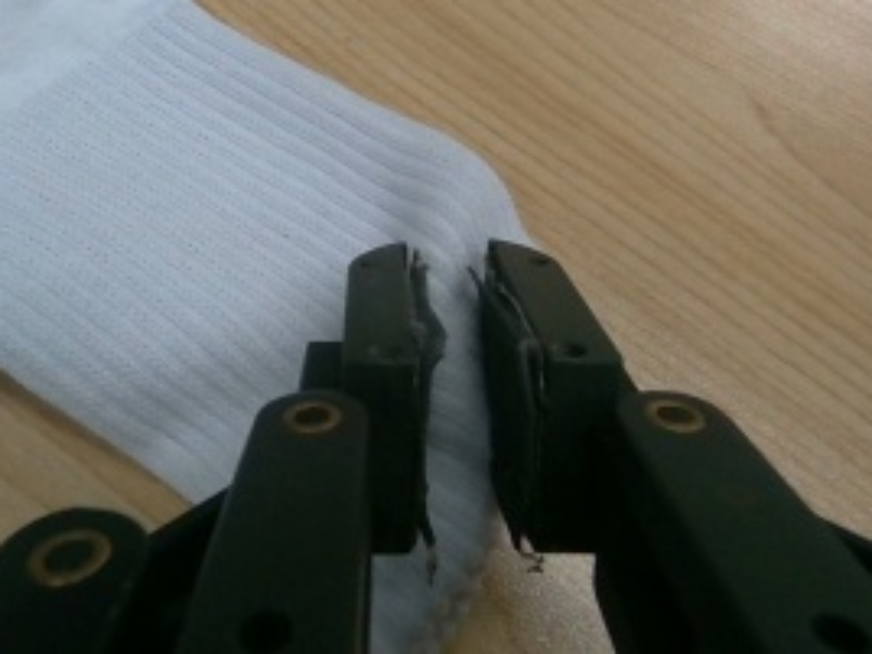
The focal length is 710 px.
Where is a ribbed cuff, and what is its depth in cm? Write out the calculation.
Location: (125, 248)
Opposite edges: (144, 461), (383, 112)
Size in pixels = sqrt((383 - 144)**2 + (461 - 112)**2) = 423 px
Real size ~ 6.3 cm
Depth = focal length * real size / size in pixels = 710 * 6.3 / 423 = 10.6 cm
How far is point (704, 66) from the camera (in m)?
0.139
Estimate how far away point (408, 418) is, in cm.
7.4
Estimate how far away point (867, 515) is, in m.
0.113
